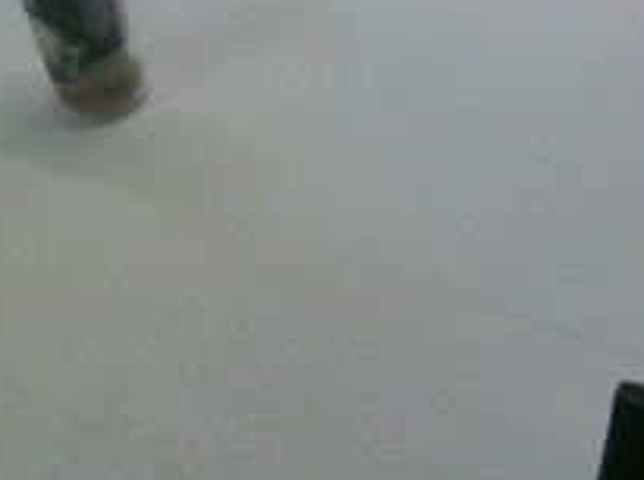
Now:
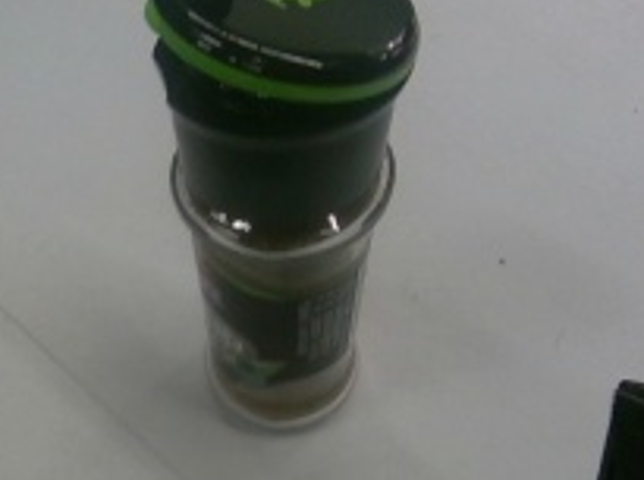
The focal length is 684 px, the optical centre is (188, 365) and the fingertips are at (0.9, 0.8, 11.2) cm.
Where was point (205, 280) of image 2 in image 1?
out of view
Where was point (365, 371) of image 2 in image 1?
[155, 80]
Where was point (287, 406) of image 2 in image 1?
[101, 93]
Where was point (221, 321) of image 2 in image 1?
[40, 24]
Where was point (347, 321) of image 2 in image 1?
[113, 7]
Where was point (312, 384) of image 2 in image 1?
[110, 67]
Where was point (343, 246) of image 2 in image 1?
out of view
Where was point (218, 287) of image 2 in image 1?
out of view
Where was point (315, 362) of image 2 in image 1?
[104, 43]
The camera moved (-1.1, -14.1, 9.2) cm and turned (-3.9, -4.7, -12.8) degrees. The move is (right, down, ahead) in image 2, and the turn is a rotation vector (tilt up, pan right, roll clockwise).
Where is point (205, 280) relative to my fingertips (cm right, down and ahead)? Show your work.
Same point in image 1: out of view, so can't triangulate
Depth ≈ 14.5 cm
Right of the camera = (x − centre x) × depth / focal length = (205 − 188) × 14.5 / 684 = 0.4 cm
Down from the camera = (y − centre y) × depth / focal length = (280 − 365) × 14.5 / 684 = -1.8 cm
From the fingertips = (right, down, depth) − fingertips = (0.4, -1.8, 14.5) − (0.9, 0.8, 11.2) = (-0.5, -2.6, 3.3) cm
Would the fingertips close on that exact spot? no
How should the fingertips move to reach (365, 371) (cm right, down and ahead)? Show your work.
Same point in image 1: (155, 80)
Lens distortion: small
Without the rotation = (155, 80) rotated by (3.9, 4.7, 12.8) degrees = (282, 29)
Parallax in y = 29 − 371 = -342 px
Pixels from centre = 29 − 365 = -336 px
Depth = (focal length × move down − pixels from centre × move ahead) / parallax = (684 × (-14.1) − (-336) × 9.2) / (-342) = (-9644.4 − (-3091.2)) / (-342) = -6553.2 / (-342) = 19.2 cm
Right of the camera = (x − centre x) × depth / focal length = (365 − 188) × 19.2 / 684 = 5.0 cm
Down from the camera = (y − centre y) × depth / focal length = (371 − 365) × 19.2 / 684 = 0.2 cm
From the fingertips = (right, down, depth) − fingertips = (5.0, 0.2, 19.2) − (0.9, 0.8, 11.2) = (4.1, -0.6, 8.0) cm
Would the fingertips close on that exact spot? no
